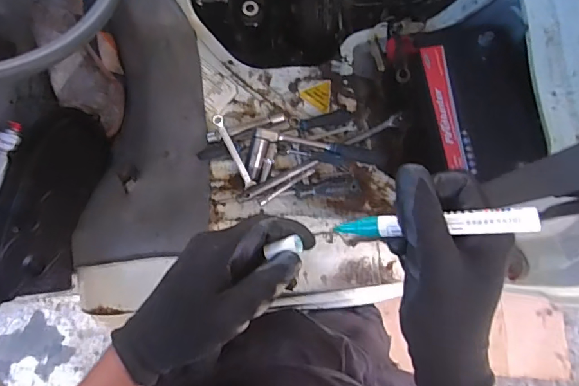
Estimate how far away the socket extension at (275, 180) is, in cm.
76.7
